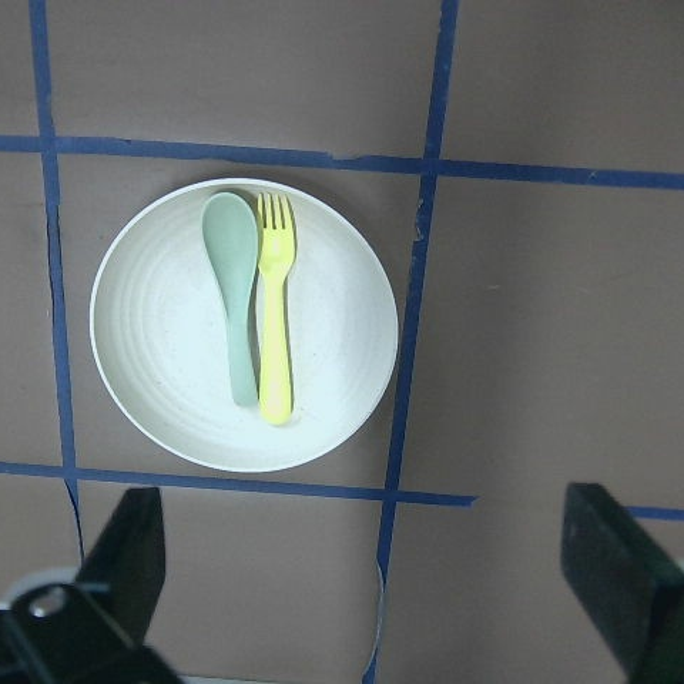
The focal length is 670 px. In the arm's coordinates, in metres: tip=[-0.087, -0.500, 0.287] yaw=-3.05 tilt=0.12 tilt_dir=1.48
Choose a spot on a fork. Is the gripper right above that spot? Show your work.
Fork: at (275, 217)
Spot straight below the gripper: (349, 261)
Offset right in the image ≈ -0.045 m
Offset up in the image ≈ 0.030 m
Image right, in the arm's axes = (cos(yaw), sin(yaw)) = (cos(-3.05), sin(-3.05)) = (-0.996, -0.091)
Image up, in the arm's axes = (-sin(yaw), cos(yaw)) = (0.091, -0.996)
Move = offset right × image right + offset up × image up = -0.045 × (-0.996, -0.091) + 0.030 × (0.091, -0.996) = (0.048, -0.026) m
Goal = tip + move = (-0.087, -0.500) + (0.048, -0.026) = (-0.039, -0.526) m
Distance to move = √(0.048² + (-0.026)²) = 0.055 m
Lined up (within 0.02 m)? 0.055 ≥ 0.02, so no
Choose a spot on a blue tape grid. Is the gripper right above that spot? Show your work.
Blue tape grid: at (431, 167)
Spot straight below the gripper: (349, 261)
Offset right in the image ≈ 0.050 m
Offset up in the image ≈ 0.058 m
Image right, in the arm's axes = (cos(yaw), sin(yaw)) = (cos(-3.05), sin(-3.05)) = (-0.996, -0.091)
Image up, in the arm's axes = (-sin(yaw), cos(yaw)) = (0.091, -0.996)
Move = offset right × image right + offset up × image up = 0.050 × (-0.996, -0.091) + 0.058 × (0.091, -0.996) = (-0.045, -0.062) m
Goal = tip + move = (-0.087, -0.500) + (-0.045, -0.062) = (-0.132, -0.562) m
Distance to move = √((-0.045)² + (-0.062)²) = 0.077 m
Lined up (within 0.02 m)? 0.077 ≥ 0.02, so no
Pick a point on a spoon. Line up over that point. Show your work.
Spoon: at (227, 224)
Spot straight below the gripper: (349, 261)
Offset right in the image ≈ -0.076 m
Offset up in the image ≈ 0.027 m
Image right, in the arm's axes = (cos(yaw), sin(yaw)) = (cos(-3.05), sin(-3.05)) = (-0.996, -0.091)
Image up, in the arm's axes = (-sin(yaw), cos(yaw)) = (0.091, -0.996)
Move = offset right × image right + offset up × image up = -0.076 × (-0.996, -0.091) + 0.027 × (0.091, -0.996) = (0.078, -0.020) m
Goal = tip + move = (-0.087, -0.500) + (0.078, -0.020) = (-0.009, -0.520) m
Distance to move = √(0.078² + (-0.020)²) = 0.081 m
Lined up before moving (within 0.02 m)? 0.081 ≥ 0.02, so no
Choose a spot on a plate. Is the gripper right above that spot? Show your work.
Plate: at (157, 319)
Spot straight below the gripper: (349, 261)
Offset right in the image ≈ -0.131 m
Offset up in the image ≈ -0.041 m
Image right, in the arm's axes = (cos(yaw), sin(yaw)) = (cos(-3.05), sin(-3.05)) = (-0.996, -0.091)
Image up, in the arm's axes = (-sin(yaw), cos(yaw)) = (0.091, -0.996)
Move = offset right × image right + offset up × image up = -0.131 × (-0.996, -0.091) + (-0.041) × (0.091, -0.996) = (0.127, 0.053) m
Goal = tip + move = (-0.087, -0.500) + (0.127, 0.053) = (0.040, -0.447) m
Distance to move = √(0.127² + 0.053²) = 0.138 m
Lined up (within 0.02 m)? 0.138 ≥ 0.02, so no
